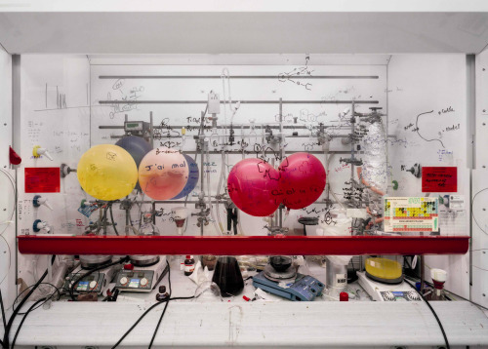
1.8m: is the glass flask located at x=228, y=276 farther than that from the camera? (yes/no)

No.

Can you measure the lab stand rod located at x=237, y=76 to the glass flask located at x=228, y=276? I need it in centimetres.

Roughly 88.6cm.

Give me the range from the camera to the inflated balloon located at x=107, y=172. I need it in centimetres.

Roughly 94.9cm.

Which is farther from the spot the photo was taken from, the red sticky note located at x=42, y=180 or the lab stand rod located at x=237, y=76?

The lab stand rod.

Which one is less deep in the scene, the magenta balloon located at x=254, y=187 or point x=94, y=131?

The magenta balloon located at x=254, y=187.

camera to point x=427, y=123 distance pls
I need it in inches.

Roughly 43.2in.

